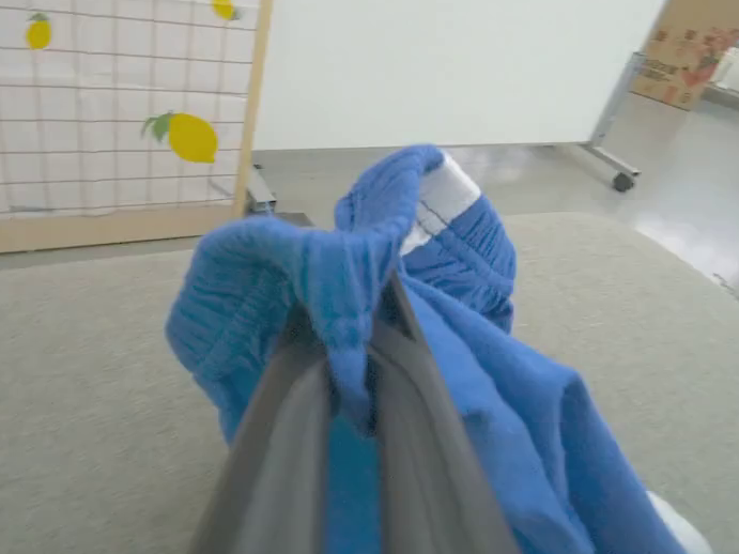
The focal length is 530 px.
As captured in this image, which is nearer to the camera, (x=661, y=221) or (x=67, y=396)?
(x=67, y=396)

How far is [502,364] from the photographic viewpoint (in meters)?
0.132

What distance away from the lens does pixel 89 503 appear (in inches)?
8.57

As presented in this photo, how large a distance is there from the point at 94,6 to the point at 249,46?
0.217m

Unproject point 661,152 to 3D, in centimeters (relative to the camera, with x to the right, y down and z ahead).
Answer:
(105.6, -45.6, 191.0)

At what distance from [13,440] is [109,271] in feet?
0.424

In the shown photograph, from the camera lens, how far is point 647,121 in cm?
217.1

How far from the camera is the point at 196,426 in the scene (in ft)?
0.849

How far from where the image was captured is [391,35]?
1.023 meters

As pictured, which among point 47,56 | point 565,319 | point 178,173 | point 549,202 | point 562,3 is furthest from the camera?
point 549,202

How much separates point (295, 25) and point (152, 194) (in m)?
0.406

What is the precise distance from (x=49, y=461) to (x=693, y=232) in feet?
5.335

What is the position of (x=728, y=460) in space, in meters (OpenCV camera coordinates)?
(0.221, 0.112, 0.342)

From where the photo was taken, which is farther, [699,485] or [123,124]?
[123,124]

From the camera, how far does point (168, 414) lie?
0.850 feet

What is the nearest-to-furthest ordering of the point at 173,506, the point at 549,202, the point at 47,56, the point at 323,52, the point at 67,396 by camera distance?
the point at 173,506 → the point at 67,396 → the point at 47,56 → the point at 323,52 → the point at 549,202

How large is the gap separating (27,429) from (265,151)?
92.4cm

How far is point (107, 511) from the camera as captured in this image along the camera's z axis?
217mm

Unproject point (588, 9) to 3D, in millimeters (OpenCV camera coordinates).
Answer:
(529, -647, 1223)

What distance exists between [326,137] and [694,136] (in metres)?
1.817

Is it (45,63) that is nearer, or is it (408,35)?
(45,63)

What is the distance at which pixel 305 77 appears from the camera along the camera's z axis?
0.996 meters

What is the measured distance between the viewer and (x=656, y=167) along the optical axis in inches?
69.93
